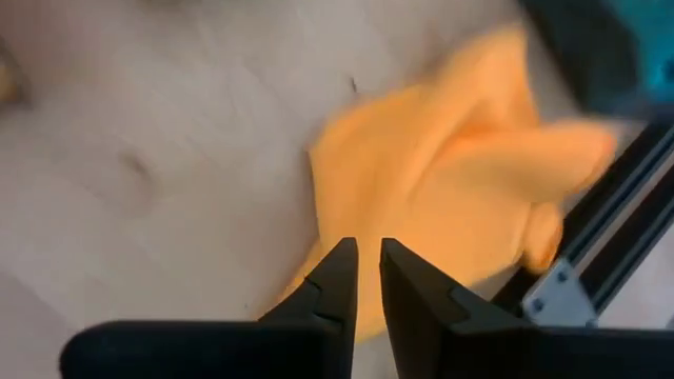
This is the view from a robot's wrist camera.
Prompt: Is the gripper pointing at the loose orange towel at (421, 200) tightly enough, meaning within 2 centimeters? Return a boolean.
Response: false

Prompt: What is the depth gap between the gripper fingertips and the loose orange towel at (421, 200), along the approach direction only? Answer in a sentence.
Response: Moving straight along its axis, the tool tip reaches the level of the loose orange towel at (421, 200) after 3 inches.

